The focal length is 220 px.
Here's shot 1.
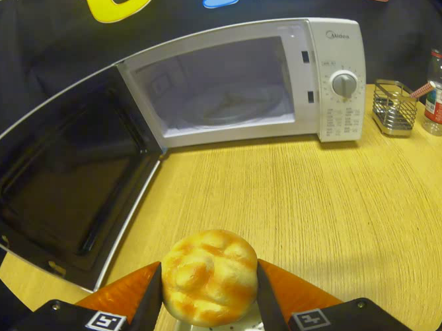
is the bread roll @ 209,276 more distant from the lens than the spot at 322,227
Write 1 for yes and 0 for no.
0
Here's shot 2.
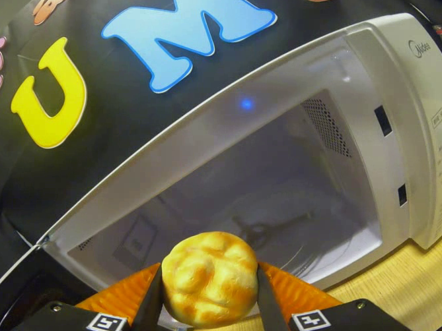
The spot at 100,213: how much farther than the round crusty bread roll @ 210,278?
1.0 inches
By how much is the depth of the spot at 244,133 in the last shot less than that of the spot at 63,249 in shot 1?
2.9 inches
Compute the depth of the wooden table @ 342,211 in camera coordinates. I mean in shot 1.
9.9 inches
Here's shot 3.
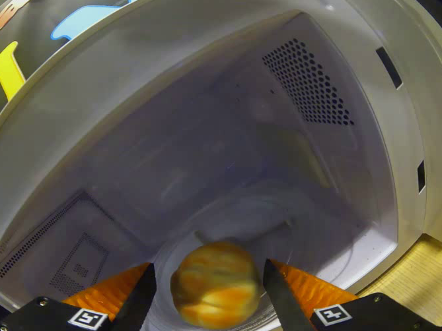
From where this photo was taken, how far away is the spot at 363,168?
4.6 inches
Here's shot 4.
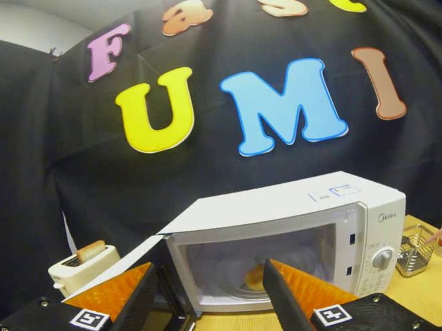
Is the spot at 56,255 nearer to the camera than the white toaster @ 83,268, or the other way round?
The white toaster @ 83,268
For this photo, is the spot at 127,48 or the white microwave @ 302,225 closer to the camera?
The white microwave @ 302,225
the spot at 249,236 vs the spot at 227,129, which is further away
The spot at 227,129
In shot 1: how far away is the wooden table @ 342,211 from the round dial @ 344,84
8.1 inches
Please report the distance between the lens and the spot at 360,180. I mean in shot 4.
14.2 inches
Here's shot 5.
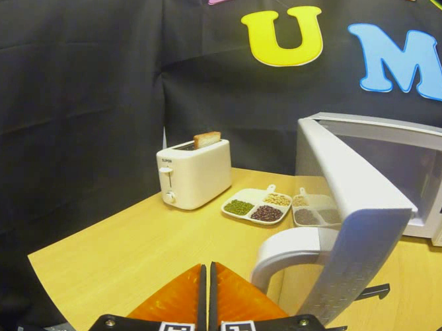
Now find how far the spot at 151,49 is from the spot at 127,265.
39.8 inches
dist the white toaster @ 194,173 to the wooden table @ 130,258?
10.5 inches
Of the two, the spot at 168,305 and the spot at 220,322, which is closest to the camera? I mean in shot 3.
The spot at 220,322
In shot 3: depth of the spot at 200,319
3.9 inches
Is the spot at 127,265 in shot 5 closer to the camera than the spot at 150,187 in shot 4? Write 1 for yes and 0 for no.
1
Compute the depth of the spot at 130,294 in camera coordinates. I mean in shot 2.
3.3 inches
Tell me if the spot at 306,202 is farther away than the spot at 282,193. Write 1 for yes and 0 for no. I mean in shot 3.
0
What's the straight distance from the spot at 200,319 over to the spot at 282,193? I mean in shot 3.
6.5 inches
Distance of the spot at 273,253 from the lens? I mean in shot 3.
6.8 inches
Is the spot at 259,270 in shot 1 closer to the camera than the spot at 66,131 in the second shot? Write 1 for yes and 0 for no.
1
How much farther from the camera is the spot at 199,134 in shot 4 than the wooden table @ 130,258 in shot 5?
12.8 inches
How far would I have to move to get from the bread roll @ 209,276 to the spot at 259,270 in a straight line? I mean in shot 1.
1.4 inches
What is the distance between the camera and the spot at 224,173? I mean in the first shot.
14.6 inches
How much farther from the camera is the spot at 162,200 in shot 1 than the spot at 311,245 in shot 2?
6.0 inches
